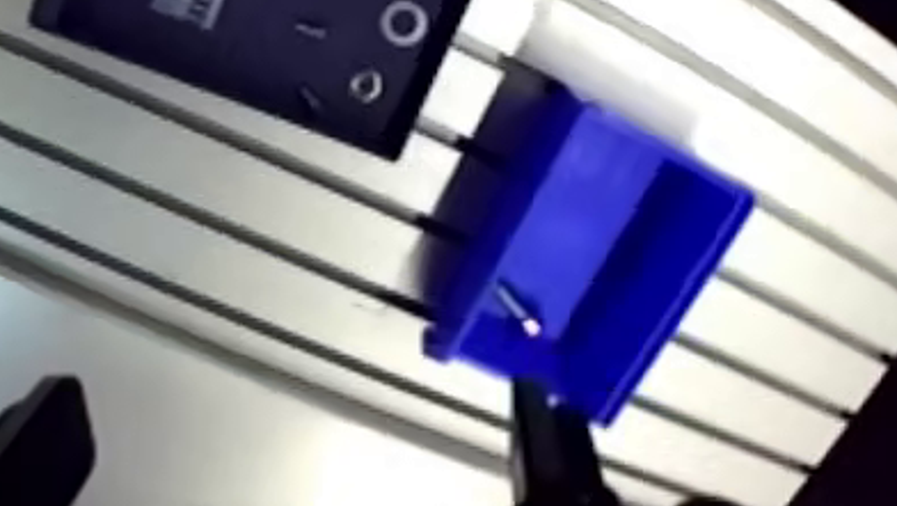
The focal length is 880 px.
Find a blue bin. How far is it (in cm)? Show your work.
Location: (612, 223)
Edges: (487, 215), (681, 319)
Apparent size = sqrt((681 - 487)^2 + (319 - 215)^2) = 220 px
Actual size: about 11.4 cm
Distance from the camera = focal length * actual size / apparent size = 880 * 11.4 / 220 = 45.6 cm
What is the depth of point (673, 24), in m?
0.445
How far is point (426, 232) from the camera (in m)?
0.493
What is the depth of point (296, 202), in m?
0.480
